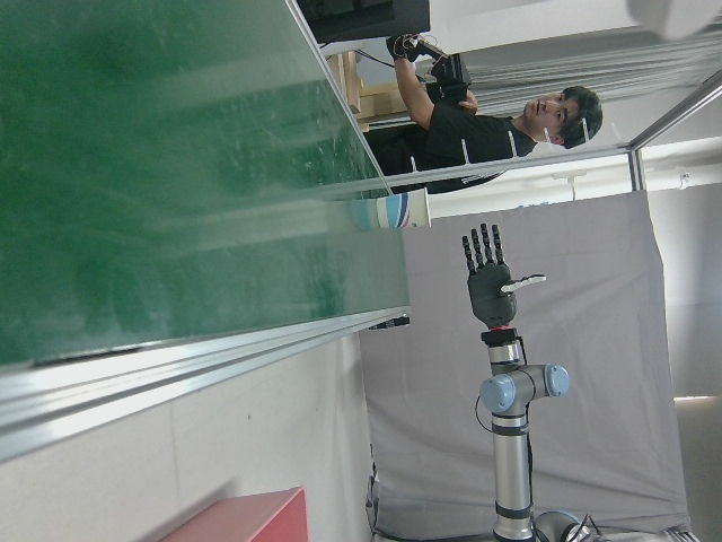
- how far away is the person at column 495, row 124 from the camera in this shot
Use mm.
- That's 1788mm.
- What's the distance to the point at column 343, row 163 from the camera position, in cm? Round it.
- Somewhere near 58cm.
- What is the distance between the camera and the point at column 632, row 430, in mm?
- The camera is 1527mm from the point at column 632, row 430.
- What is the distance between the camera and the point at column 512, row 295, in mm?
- The point at column 512, row 295 sits about 1280mm away.
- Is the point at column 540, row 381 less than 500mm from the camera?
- no
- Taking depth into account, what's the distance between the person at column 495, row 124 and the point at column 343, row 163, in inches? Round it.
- roughly 53in
